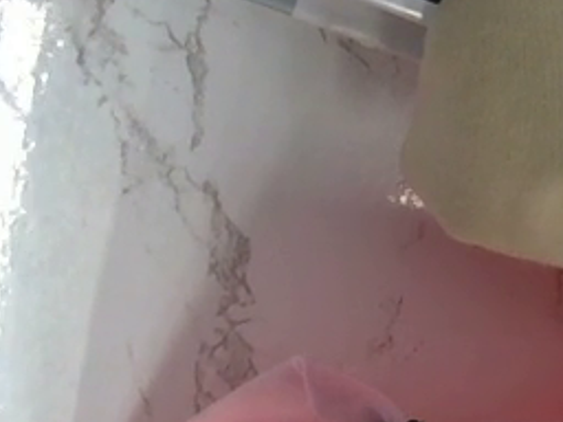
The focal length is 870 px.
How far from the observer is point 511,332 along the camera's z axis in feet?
0.80

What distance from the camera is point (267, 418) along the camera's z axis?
0.722 ft

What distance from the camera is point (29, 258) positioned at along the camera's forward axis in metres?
0.22

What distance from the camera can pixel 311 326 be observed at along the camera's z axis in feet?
0.77

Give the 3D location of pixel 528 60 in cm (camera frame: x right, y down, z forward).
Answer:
(4.6, -2.8, 16.0)

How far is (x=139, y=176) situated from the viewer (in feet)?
0.71

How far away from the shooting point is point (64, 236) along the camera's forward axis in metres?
0.22

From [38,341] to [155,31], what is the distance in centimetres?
8.3

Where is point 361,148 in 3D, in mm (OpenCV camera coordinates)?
(21, -15, 222)

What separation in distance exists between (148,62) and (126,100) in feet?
0.03

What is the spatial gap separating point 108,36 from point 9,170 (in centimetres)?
3.9

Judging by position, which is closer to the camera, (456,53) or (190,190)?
(456,53)

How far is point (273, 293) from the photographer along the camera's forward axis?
0.758ft

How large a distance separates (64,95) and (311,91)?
56 millimetres

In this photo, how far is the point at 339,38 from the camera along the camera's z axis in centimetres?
21.3

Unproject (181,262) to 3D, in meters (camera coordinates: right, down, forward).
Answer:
(-0.025, 0.014, 0.226)

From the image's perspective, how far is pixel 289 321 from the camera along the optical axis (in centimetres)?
23.4

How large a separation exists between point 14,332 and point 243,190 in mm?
68

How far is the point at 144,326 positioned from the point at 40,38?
0.07 m
